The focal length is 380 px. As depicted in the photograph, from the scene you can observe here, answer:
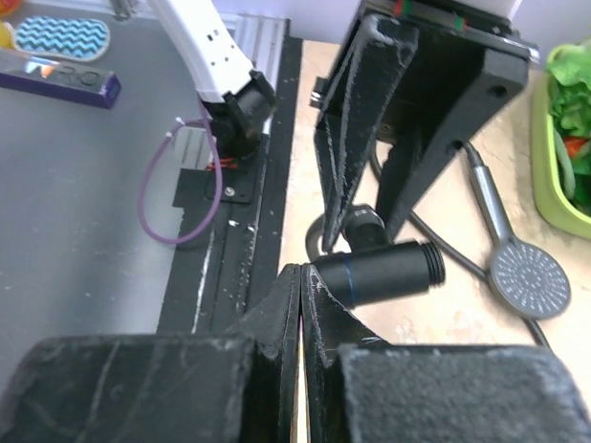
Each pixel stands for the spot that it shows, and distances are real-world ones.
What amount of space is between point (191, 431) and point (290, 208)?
55.2cm

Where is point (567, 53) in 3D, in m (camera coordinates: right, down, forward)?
(0.438, -0.271, 0.591)

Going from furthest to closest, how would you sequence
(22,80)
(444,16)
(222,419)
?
(22,80) > (444,16) > (222,419)

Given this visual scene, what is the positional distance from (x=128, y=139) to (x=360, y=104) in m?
0.53

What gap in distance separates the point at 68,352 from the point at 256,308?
6.6 cm

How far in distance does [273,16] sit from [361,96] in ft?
2.15

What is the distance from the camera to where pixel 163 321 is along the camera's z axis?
0.50m

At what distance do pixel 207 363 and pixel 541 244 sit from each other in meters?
0.68

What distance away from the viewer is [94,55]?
0.64 m

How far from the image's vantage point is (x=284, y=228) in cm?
56.7

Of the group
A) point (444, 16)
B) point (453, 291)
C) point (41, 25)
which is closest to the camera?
point (444, 16)

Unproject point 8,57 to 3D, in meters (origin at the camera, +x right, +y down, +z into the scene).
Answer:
(-0.447, -0.254, 0.594)

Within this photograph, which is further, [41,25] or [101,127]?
[41,25]

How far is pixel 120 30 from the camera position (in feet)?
2.25

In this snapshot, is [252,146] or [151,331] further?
[252,146]

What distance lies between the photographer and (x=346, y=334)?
3.16 inches

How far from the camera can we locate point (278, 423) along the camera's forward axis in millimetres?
61

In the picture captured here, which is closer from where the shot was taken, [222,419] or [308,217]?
[222,419]

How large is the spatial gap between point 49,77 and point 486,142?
0.72 metres

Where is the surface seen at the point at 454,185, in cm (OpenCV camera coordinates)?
(26.2, -6.0, 61.1)

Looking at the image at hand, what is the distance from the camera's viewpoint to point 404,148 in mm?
205

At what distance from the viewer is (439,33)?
0.495 ft

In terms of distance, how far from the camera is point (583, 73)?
533 mm
